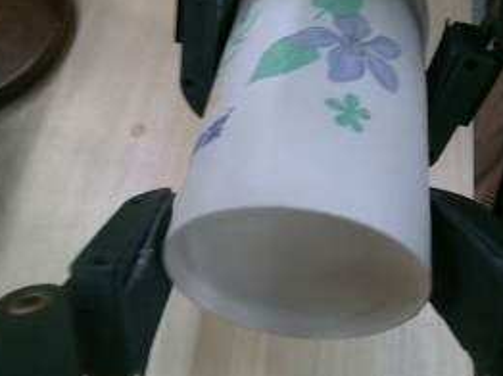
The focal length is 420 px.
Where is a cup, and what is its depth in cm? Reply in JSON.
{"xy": [298, 238], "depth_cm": 6.3}
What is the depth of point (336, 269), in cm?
6.8
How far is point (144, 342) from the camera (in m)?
0.072
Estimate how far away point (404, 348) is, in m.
0.161
